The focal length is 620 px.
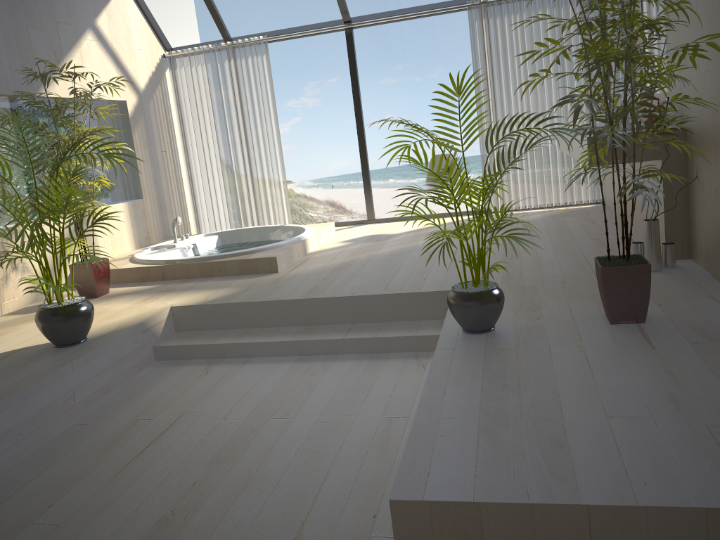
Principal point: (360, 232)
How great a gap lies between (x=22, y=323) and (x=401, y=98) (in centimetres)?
1351

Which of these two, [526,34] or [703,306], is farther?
[526,34]

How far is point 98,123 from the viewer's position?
571cm

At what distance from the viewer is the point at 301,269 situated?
4.72 metres

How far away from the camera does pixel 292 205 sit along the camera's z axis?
1661cm

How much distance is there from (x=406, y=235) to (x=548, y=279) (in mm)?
2211

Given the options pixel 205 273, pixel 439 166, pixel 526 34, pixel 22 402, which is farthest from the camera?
pixel 526 34

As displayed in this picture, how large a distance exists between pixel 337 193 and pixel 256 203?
9.99 metres

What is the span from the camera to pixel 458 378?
2336 mm

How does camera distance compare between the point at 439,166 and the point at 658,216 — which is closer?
the point at 439,166

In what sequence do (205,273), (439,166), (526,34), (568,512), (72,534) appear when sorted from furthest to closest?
(526,34) → (205,273) → (439,166) → (72,534) → (568,512)

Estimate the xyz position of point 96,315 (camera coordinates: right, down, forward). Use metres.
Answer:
(-1.71, 0.54, 4.05)

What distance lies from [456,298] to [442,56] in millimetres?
14382

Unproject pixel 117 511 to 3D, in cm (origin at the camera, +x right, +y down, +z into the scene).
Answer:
(-86, 99, 220)

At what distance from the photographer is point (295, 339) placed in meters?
3.61

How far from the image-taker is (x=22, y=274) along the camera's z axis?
4633 millimetres

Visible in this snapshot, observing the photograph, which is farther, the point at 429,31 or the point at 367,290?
the point at 429,31

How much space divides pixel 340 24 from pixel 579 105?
4.52 metres

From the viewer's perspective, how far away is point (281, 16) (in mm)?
15976

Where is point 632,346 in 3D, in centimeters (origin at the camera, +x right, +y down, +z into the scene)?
(107, 45, 245)

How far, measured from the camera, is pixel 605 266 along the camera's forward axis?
2.66 m

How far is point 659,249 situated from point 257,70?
4593mm

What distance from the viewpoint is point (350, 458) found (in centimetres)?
238
